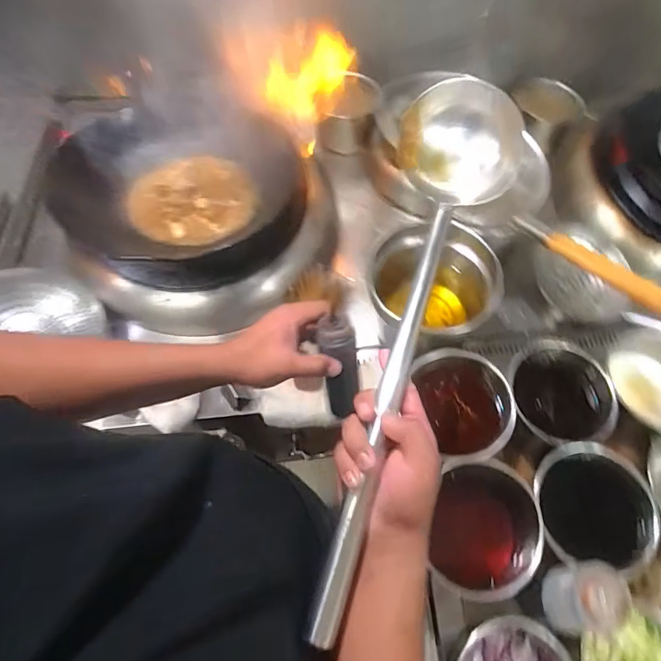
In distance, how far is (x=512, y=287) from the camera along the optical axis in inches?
38.54

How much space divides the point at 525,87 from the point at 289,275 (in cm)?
83.7

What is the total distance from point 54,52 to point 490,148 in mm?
1076

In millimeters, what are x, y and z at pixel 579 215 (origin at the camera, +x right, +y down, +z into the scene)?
(639, -295, 1061)

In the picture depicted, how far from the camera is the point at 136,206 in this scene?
97.4 cm

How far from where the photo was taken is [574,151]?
41.85 inches

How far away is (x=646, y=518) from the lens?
551mm

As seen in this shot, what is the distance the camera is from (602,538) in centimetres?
58.5

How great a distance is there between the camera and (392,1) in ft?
3.29

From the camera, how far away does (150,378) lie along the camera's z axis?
1.656 feet

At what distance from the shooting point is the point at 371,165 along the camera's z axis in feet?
3.71

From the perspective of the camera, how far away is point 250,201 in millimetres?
984

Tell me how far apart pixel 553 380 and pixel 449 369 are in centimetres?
18.2

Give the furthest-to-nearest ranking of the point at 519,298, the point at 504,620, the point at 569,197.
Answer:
the point at 569,197 > the point at 519,298 > the point at 504,620

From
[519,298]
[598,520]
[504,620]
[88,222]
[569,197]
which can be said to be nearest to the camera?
[504,620]

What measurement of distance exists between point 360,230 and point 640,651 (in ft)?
3.15

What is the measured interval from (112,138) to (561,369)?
0.98 m

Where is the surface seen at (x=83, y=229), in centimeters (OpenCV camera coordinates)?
(-40.5, -17.2, 85.5)

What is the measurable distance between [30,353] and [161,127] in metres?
0.69

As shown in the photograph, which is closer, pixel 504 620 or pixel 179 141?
pixel 504 620

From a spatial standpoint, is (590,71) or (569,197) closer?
(569,197)

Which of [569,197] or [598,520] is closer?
[598,520]

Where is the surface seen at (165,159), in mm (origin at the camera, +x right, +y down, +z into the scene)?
(-326, -353, 1011)
